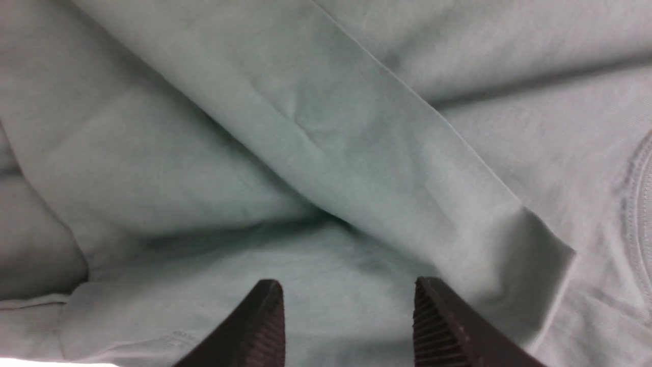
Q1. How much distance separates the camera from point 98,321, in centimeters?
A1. 19.4cm.

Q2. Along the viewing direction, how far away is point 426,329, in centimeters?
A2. 9.0cm.

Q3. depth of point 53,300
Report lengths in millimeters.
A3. 205mm.

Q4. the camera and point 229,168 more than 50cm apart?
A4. No.

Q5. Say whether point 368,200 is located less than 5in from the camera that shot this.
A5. No.

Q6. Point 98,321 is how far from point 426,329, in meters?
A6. 0.158m.

